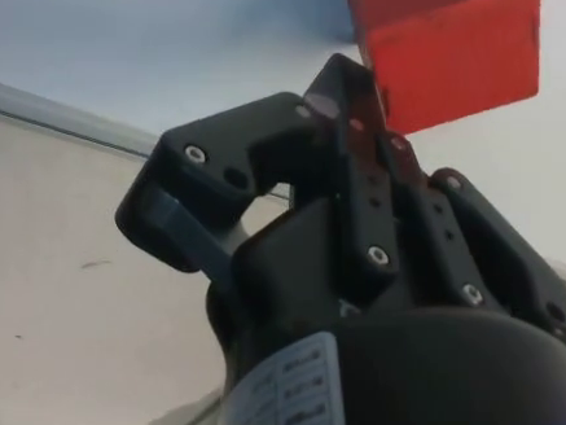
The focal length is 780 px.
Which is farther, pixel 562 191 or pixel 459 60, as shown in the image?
pixel 562 191

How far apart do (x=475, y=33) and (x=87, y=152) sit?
0.17 meters

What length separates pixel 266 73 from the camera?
306 millimetres

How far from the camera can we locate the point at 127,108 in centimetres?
30.8

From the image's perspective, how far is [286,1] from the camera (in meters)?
0.28

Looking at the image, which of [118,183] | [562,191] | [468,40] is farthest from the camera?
[562,191]

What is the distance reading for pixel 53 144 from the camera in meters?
0.32

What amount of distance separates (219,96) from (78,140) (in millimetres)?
61

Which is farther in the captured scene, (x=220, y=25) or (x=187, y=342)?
(x=187, y=342)

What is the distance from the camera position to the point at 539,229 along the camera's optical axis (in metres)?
0.43

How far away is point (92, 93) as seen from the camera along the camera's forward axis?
0.30m

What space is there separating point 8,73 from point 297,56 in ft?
0.35

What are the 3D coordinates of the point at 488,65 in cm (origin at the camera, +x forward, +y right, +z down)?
(23.3, 6.0, -4.3)

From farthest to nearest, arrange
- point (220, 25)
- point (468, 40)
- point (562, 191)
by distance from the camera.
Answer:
point (562, 191) > point (220, 25) > point (468, 40)

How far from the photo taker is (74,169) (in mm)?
338

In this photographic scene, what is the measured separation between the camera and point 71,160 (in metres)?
0.33

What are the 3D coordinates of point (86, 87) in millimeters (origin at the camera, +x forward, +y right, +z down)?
(296, -75, -47)

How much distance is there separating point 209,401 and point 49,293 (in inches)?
6.56

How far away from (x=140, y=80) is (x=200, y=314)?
0.18m

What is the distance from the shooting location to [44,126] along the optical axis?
1.012 feet

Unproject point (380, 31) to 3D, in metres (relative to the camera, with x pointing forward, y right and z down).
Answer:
(0.221, 0.027, -0.050)
